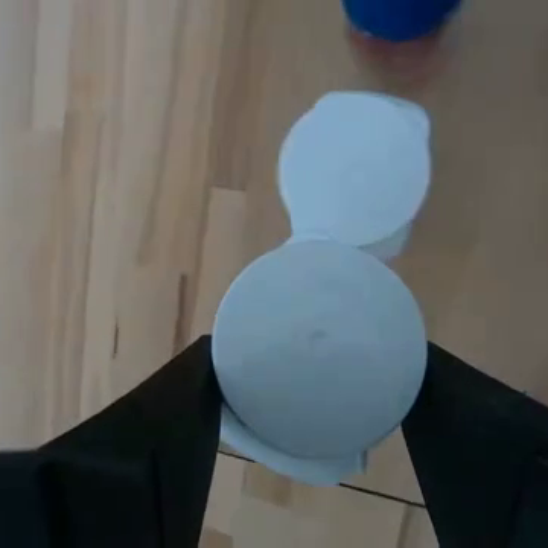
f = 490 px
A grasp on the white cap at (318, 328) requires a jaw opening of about 0.039 m.
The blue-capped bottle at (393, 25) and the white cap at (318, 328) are 0.093 m apart.
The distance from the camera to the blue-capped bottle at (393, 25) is 0.134 m.
